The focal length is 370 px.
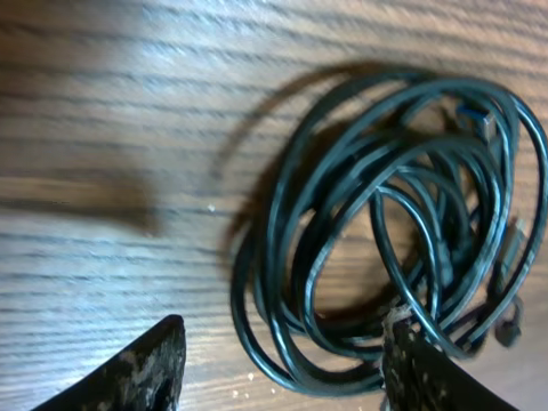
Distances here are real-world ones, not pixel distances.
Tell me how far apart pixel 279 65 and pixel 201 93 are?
0.074ft

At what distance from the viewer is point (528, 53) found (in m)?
0.136

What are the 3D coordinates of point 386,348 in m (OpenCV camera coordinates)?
(0.029, 0.036, 0.092)

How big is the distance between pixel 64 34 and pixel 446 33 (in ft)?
0.359

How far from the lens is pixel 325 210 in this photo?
0.367ft

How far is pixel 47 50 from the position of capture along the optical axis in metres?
0.080

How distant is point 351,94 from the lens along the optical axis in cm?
11.2

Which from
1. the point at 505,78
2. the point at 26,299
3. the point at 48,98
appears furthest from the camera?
the point at 505,78

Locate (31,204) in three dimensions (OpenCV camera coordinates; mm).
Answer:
(-59, 0, 93)

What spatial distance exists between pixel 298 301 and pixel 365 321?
55mm

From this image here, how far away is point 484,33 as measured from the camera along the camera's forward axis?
124 mm

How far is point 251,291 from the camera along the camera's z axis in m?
0.135

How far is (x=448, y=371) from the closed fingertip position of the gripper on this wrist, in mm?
41

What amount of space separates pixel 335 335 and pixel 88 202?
0.343ft

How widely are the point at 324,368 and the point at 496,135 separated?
129 mm

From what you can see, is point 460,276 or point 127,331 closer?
point 127,331

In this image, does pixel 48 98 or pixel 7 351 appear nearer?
pixel 48 98

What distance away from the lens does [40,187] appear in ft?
0.302

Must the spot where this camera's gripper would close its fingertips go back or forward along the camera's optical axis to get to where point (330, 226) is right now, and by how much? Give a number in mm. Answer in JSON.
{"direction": "forward", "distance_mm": 18}

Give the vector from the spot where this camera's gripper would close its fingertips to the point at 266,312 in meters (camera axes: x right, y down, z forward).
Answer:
(-0.005, 0.000, 0.024)

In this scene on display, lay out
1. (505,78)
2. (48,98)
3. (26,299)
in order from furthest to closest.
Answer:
(505,78) > (26,299) > (48,98)

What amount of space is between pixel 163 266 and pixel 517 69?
0.148 meters

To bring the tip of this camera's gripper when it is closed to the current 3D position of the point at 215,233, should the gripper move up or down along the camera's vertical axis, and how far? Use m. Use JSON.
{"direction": "up", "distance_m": 0.025}

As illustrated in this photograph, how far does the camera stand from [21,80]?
81 millimetres

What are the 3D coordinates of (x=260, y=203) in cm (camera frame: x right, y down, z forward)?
(-0.4, -0.1, 12.0)

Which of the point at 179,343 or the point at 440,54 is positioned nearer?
the point at 179,343

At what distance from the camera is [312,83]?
0.107 meters
